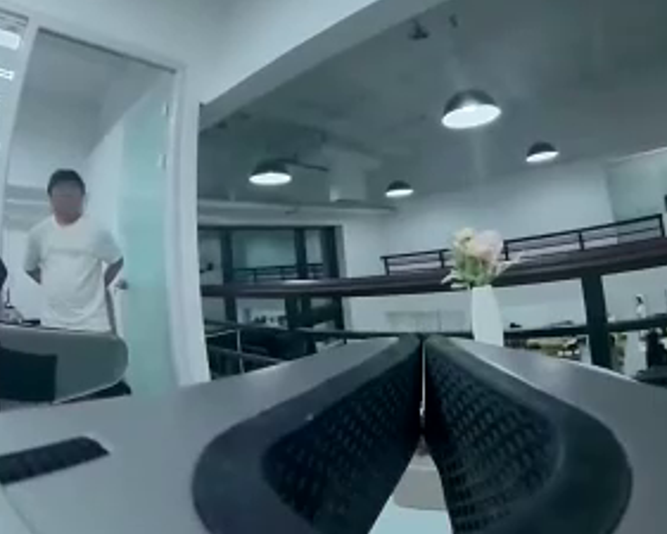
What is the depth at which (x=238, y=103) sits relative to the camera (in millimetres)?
2165

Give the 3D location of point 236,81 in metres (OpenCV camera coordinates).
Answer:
(-0.611, -1.032, 1.933)

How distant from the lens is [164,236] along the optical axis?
6.830 ft

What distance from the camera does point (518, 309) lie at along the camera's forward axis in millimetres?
4994

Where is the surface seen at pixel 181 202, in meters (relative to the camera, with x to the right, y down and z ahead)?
(-0.897, -0.340, 2.106)

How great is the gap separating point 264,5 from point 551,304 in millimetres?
5037

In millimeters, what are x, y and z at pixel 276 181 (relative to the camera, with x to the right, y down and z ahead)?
(-731, -1034, 4476)

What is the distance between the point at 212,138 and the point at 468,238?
456.8cm

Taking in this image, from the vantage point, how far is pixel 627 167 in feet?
13.655

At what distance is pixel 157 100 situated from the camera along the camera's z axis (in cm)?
211.2

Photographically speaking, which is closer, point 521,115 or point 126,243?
point 126,243

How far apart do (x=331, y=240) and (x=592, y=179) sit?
4646 mm

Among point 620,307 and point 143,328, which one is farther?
point 620,307

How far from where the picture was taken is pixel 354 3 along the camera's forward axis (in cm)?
129.1

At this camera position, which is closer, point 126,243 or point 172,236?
point 172,236

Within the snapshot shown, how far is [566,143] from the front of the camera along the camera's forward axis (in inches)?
172.16

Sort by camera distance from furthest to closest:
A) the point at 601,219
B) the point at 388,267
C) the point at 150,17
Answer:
the point at 388,267
the point at 601,219
the point at 150,17

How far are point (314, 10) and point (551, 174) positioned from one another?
189.08 inches

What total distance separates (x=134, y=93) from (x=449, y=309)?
518.2 centimetres

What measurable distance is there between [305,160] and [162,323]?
3.554m

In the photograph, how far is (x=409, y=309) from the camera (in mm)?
6359

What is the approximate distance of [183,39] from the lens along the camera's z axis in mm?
2013

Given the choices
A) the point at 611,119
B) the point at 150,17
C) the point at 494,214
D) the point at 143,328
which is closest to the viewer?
the point at 150,17
